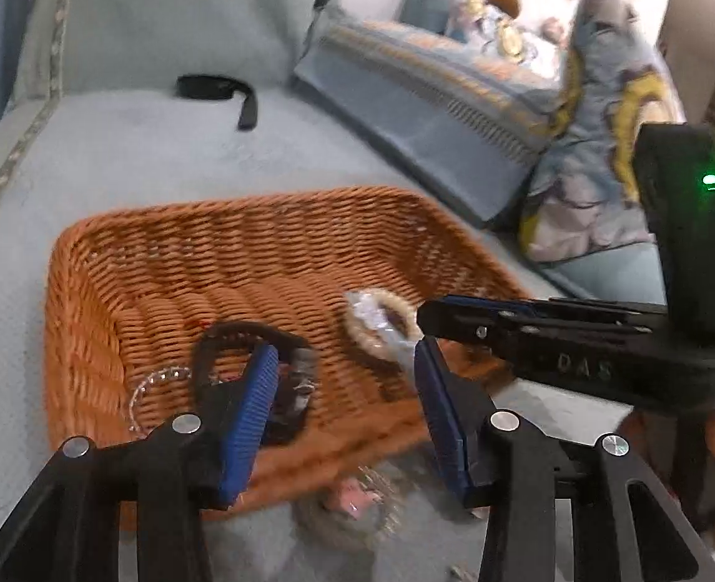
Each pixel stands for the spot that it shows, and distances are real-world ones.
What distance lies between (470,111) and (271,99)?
18.84 inches

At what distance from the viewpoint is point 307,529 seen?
6.59 inches

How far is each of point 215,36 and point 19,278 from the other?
2.630 ft

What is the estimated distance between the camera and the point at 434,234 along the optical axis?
31.1 centimetres

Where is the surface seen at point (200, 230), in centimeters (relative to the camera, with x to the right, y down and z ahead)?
(-10.7, -3.9, 24.3)

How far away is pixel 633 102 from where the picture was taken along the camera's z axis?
32.0 cm

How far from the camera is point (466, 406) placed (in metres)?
0.086

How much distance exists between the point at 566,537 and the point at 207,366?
0.247 m

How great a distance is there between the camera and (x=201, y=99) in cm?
68.4

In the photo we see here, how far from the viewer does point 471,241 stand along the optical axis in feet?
0.946

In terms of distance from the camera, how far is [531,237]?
436 mm

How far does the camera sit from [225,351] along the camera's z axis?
210 mm

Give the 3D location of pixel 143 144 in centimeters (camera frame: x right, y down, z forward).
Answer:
(-30.4, -20.1, 45.5)

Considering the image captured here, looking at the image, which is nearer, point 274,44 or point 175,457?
point 175,457

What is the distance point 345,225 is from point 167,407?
0.194 metres

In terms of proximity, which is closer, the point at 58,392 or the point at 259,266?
the point at 58,392

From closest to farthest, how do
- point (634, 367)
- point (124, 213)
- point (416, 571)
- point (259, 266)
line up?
point (634, 367)
point (416, 571)
point (124, 213)
point (259, 266)

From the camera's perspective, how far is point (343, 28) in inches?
31.16

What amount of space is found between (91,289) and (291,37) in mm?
921

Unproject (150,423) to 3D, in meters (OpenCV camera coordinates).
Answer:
(-0.107, 0.072, 0.173)

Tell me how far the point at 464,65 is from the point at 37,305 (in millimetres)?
674

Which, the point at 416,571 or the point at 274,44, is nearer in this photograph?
the point at 416,571

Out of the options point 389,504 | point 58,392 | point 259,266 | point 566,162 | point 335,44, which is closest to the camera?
point 58,392
